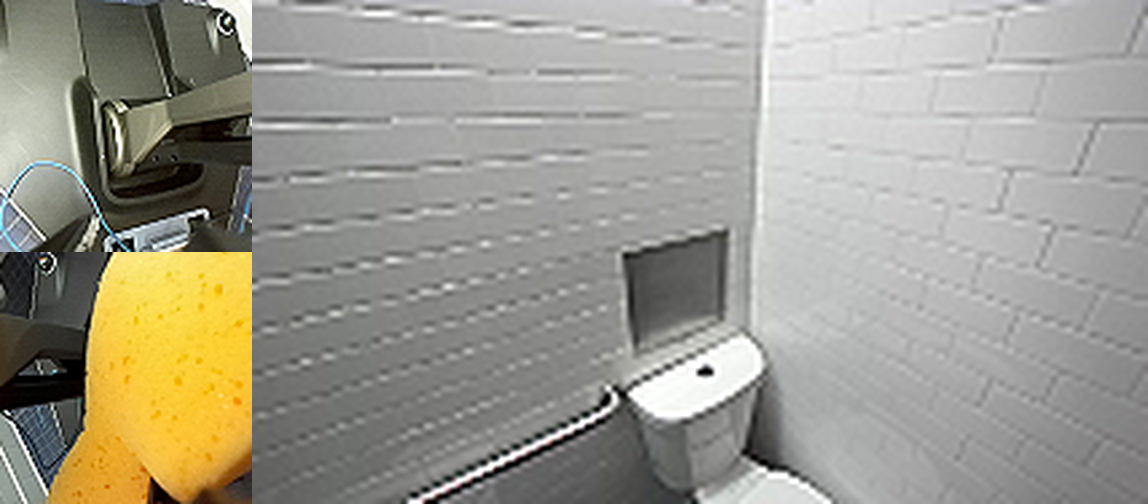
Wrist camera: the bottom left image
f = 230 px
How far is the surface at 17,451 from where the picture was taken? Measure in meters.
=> 1.038
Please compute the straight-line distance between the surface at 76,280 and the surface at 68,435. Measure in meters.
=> 0.364
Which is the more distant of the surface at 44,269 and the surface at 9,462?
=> surface at 9,462
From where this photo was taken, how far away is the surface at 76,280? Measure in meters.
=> 0.552
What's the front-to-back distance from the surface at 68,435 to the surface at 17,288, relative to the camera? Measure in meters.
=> 0.535
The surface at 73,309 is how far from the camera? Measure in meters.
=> 0.553
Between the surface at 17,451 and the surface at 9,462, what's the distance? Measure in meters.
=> 0.052
